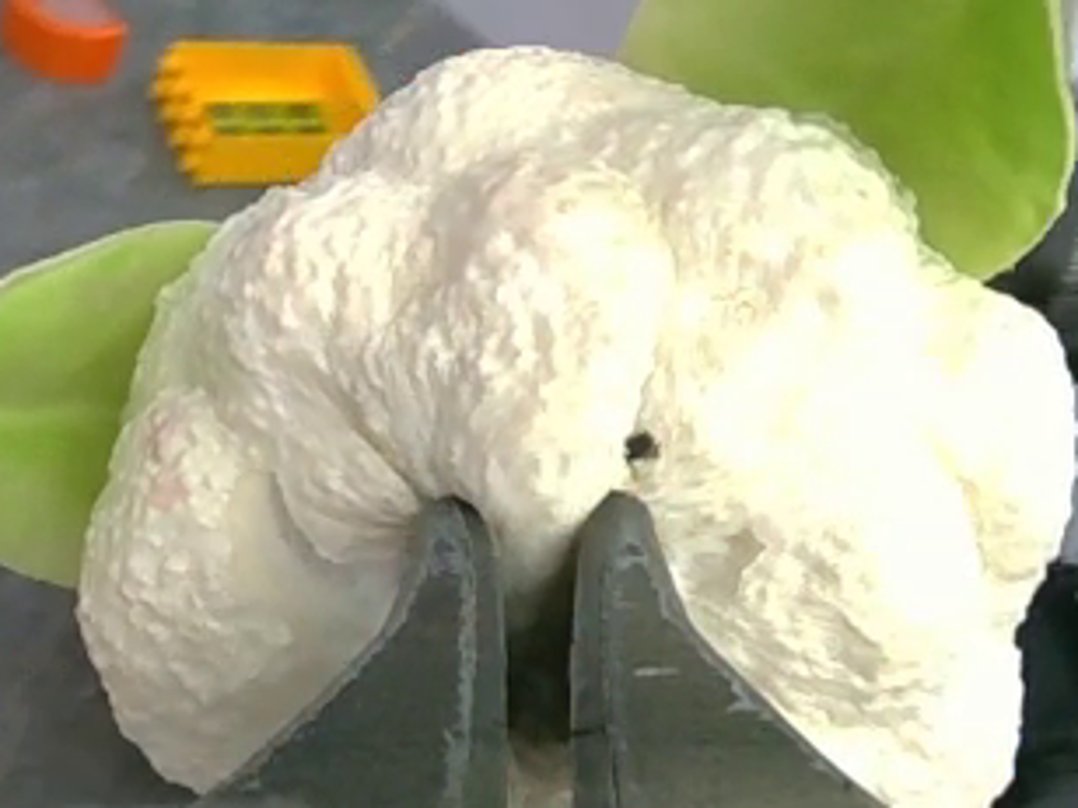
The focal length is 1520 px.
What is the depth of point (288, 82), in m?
0.765
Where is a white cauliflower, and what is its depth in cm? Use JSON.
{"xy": [589, 260], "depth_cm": 14.3}
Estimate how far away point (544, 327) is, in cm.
14.1
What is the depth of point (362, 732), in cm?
8.7
